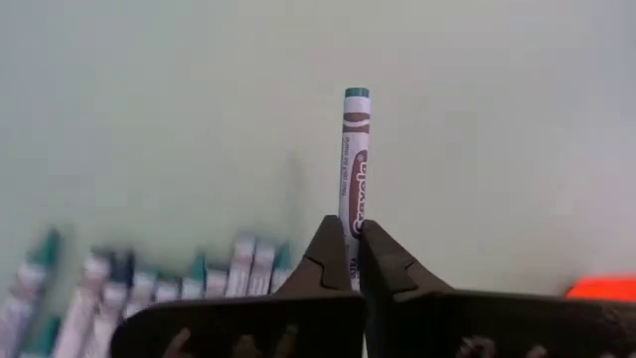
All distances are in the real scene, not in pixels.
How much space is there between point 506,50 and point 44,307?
0.864ft

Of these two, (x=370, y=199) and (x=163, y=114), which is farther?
(x=370, y=199)

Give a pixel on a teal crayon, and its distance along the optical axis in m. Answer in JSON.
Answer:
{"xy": [355, 160], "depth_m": 0.101}

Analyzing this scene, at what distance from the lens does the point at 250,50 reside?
14.9 centimetres

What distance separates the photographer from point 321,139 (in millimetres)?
155

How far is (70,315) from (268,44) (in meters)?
0.136

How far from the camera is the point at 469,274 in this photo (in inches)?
6.74

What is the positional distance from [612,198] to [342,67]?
0.663 feet

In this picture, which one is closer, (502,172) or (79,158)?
(79,158)

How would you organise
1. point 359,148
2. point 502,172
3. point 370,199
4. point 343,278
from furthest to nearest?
point 502,172
point 370,199
point 359,148
point 343,278

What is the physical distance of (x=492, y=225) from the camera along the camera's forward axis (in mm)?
180

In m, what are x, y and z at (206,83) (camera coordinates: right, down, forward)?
(-0.052, -0.043, 0.141)

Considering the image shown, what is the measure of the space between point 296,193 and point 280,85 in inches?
2.03

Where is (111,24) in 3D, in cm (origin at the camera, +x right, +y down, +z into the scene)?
(-8.8, -6.4, 13.2)

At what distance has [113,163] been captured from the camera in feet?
0.413

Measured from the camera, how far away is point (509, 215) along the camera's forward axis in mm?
184

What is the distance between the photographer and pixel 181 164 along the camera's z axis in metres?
0.134

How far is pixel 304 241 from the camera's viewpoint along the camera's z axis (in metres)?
0.146
